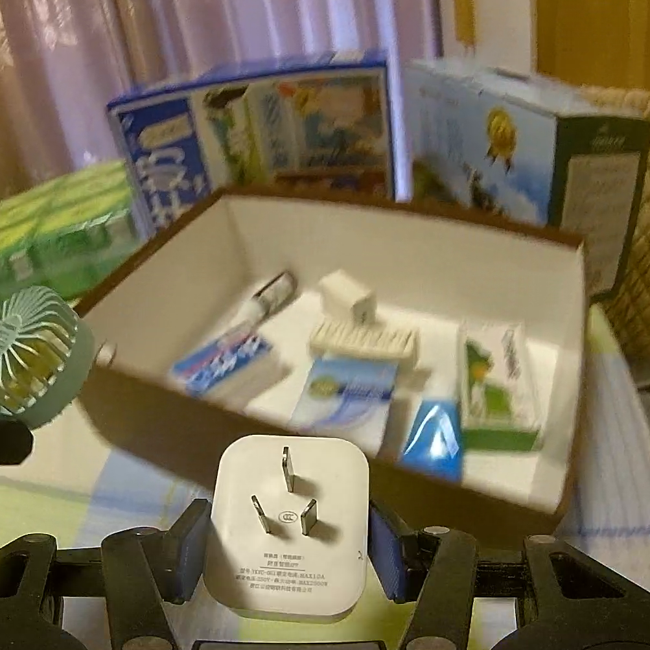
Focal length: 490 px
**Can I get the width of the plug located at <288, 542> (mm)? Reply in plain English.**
I'd say 42mm.

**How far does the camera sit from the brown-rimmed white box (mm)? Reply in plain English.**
Looks like 398mm.

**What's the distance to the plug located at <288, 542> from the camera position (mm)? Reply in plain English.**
It's roughly 124mm from the lens.

